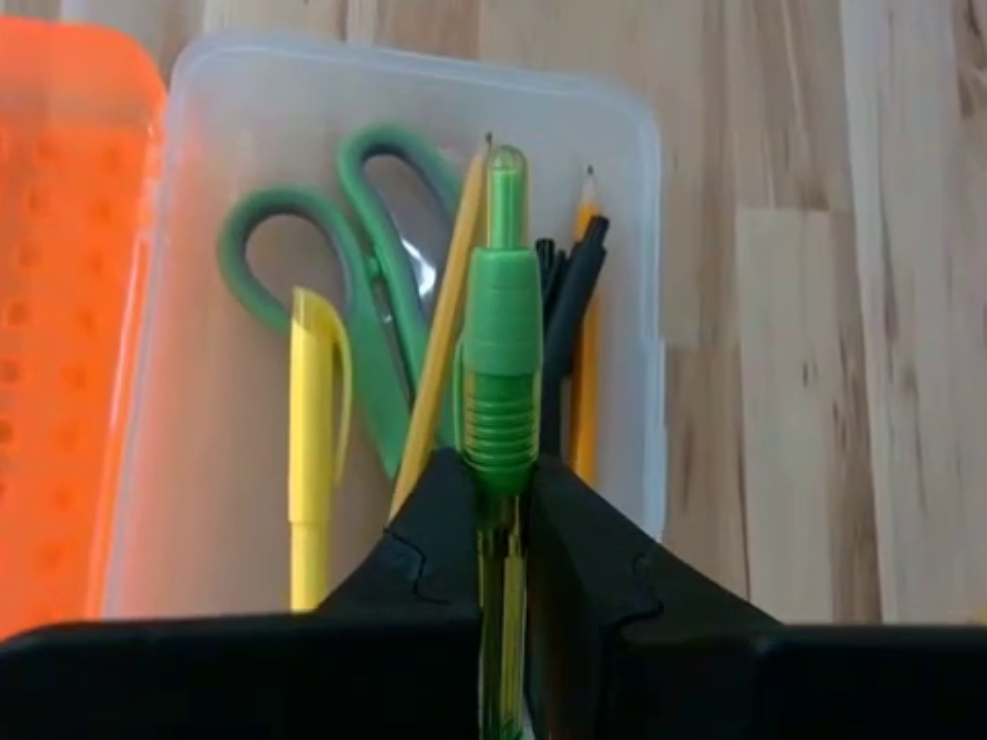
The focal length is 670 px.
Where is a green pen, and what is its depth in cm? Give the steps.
Location: (502, 309)
Endpoints: (462, 441), (536, 444)
Size in pixels = √((536 - 462)² + (444 - 441)²) = 74 px
Actual size ≈ 1.1 cm
Distance = focal length × actual size / size in pixels = 670 × 1.1 / 74 = 10.0 cm
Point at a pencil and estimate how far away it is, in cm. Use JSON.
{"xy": [585, 383], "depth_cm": 19.8}
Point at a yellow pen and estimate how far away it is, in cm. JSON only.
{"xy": [319, 340], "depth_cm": 18.0}
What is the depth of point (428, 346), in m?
0.188
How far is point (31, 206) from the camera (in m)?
0.197
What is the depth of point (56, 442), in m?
0.187
